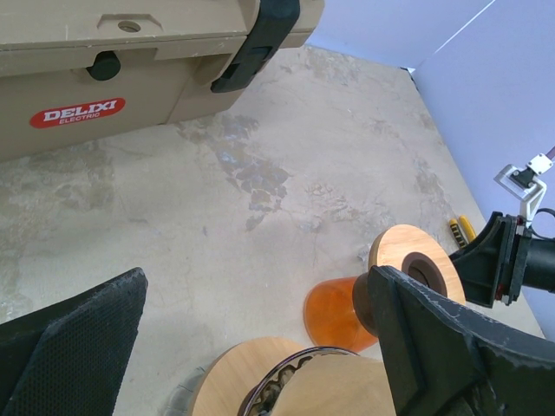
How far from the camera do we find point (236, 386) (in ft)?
0.631

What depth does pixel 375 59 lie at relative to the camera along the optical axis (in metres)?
0.829

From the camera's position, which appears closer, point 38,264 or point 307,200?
point 38,264

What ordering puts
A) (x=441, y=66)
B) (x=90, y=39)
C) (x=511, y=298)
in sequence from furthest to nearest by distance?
(x=441, y=66)
(x=511, y=298)
(x=90, y=39)

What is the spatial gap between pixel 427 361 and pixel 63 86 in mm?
290

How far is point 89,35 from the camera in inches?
8.40

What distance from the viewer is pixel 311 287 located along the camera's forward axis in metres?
0.451

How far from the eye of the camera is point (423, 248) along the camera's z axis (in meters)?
0.364

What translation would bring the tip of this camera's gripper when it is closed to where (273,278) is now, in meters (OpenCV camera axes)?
(0.001, 0.056, 0.279)

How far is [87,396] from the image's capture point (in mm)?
99

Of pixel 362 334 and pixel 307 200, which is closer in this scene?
pixel 362 334

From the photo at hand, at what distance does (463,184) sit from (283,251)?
532mm

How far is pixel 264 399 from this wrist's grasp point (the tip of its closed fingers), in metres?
0.071

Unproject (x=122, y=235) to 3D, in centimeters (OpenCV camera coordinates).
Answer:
(-14.8, 2.6, 35.7)

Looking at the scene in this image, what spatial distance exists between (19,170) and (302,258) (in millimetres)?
306

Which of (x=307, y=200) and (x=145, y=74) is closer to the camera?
(x=145, y=74)

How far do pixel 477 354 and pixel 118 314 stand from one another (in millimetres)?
102

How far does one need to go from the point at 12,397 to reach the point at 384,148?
2.209 ft

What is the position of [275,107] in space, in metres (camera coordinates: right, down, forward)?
(-0.003, -0.152, 0.562)

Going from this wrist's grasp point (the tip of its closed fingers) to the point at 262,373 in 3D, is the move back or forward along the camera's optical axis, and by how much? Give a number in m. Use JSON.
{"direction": "forward", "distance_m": 0.047}

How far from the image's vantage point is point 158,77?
328 millimetres

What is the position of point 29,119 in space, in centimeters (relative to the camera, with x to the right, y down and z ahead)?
(-18.8, -6.7, 28.3)

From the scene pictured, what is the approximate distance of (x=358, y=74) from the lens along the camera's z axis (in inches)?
29.40

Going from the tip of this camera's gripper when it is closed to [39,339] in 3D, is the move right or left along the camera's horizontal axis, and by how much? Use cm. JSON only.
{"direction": "left", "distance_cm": 4.5}

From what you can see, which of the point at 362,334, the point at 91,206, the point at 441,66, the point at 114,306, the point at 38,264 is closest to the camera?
the point at 114,306

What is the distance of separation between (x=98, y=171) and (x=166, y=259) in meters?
0.111

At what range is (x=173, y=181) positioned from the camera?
0.412m
